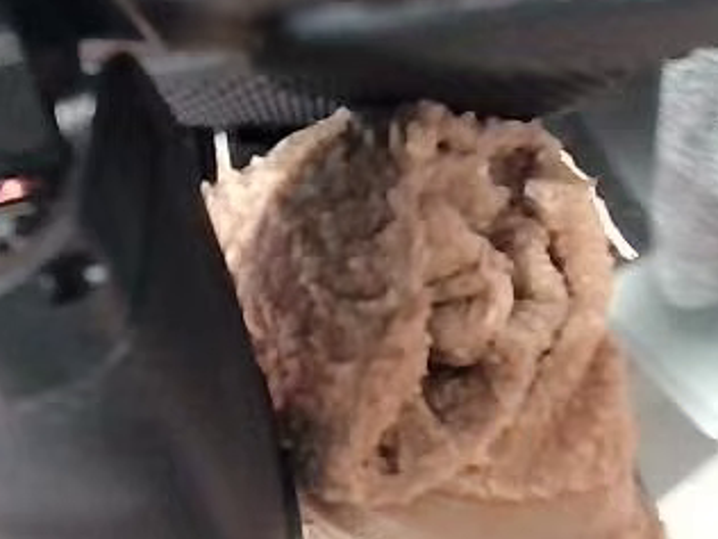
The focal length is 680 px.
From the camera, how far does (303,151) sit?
0.281 ft

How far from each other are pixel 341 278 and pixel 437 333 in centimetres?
1.2

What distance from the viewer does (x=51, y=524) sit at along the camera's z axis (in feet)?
0.205

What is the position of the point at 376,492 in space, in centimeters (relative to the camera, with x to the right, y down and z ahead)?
(0.2, 2.8, 8.4)

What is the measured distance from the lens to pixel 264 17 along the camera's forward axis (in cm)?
5.4

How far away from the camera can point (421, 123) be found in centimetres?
7.6

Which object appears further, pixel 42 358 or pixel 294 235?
pixel 294 235

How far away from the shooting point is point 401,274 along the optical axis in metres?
0.075

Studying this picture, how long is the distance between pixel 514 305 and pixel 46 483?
5.3cm

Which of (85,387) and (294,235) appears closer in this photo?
(85,387)

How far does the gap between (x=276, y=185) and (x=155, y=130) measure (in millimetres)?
28

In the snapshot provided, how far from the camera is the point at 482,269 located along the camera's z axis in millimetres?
76

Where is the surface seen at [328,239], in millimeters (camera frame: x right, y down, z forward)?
(-4, -3, 79)

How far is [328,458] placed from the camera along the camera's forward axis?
0.261 feet

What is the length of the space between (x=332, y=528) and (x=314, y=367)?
0.077 feet

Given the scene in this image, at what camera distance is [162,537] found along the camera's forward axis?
68 millimetres
